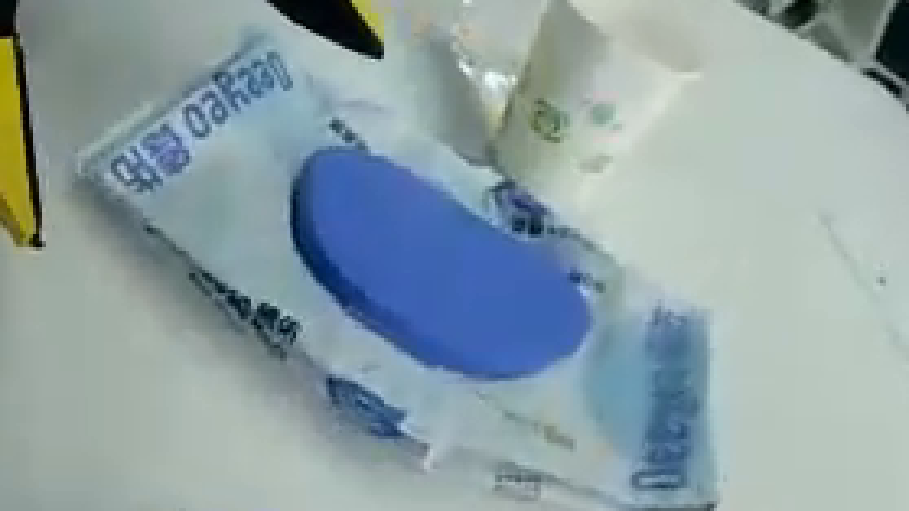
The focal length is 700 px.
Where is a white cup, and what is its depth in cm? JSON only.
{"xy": [610, 60], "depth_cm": 24.9}
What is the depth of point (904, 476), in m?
0.28
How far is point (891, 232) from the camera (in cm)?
50.0
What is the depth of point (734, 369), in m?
0.28
